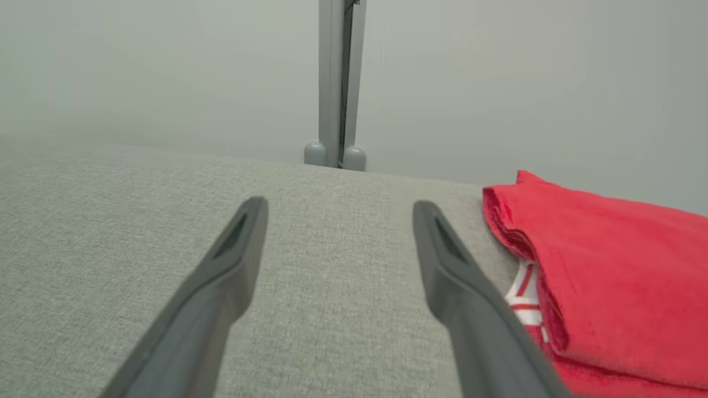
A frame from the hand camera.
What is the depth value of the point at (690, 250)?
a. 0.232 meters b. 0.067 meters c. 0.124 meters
a
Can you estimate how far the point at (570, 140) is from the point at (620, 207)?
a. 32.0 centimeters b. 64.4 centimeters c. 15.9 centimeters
a
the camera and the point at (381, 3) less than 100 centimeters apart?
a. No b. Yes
b
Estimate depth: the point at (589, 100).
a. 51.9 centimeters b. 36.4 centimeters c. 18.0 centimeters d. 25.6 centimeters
a
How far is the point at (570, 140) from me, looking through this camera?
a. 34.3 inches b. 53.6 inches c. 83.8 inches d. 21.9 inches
d
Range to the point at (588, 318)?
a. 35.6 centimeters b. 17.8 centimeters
b
